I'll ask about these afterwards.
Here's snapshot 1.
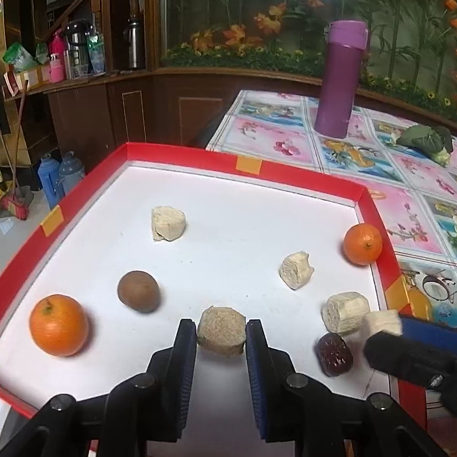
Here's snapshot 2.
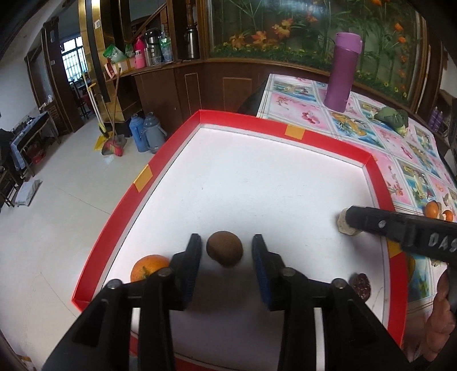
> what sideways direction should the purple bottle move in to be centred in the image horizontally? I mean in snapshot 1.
left
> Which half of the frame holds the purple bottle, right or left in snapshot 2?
right
